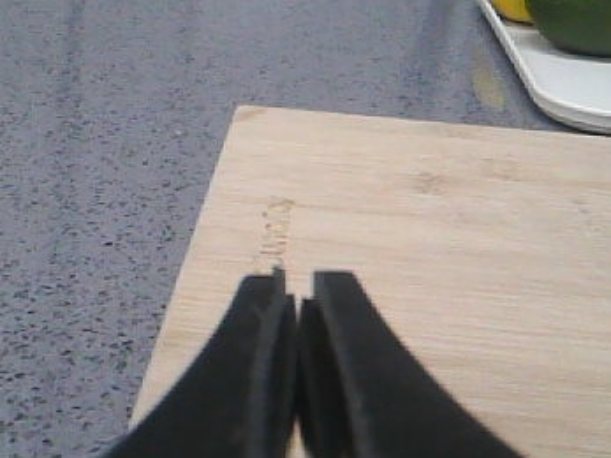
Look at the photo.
Pixel column 266, row 423 is less than 13 centimetres from camera, true?
Yes

Pixel column 272, row 448 is less than 4 centimetres from camera, true?
No

Pixel column 247, row 450 is less than 10 centimetres from camera, true?
Yes

Pixel column 203, row 145 is less than 80 centimetres from camera, true?
Yes

